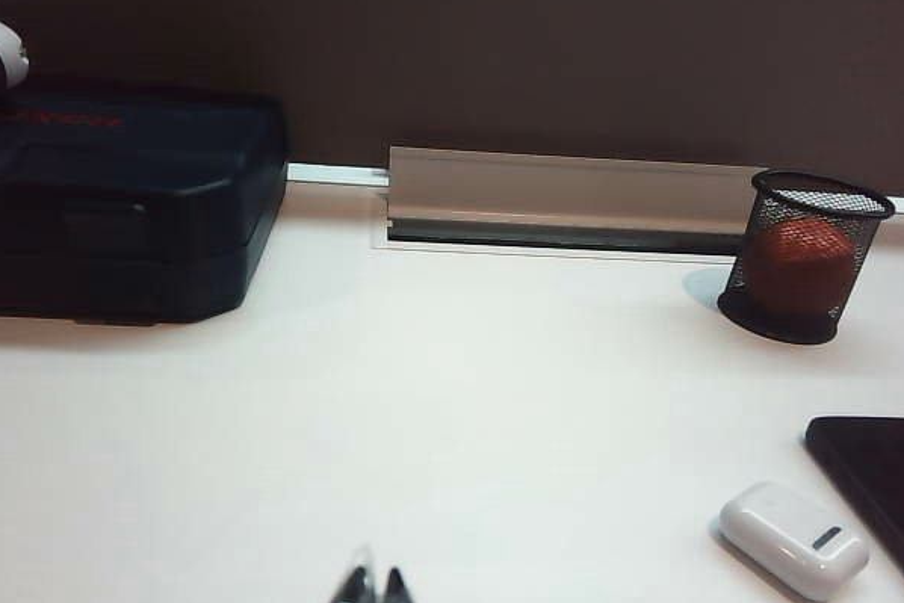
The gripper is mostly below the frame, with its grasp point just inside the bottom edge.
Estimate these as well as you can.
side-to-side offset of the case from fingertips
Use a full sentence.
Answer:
Taken left-right from the claw, the case is located 0.156 metres to the right.
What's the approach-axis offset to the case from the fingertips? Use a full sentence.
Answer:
The forward distance from the fingertips along the approach axis to the case is 0.145 metres.
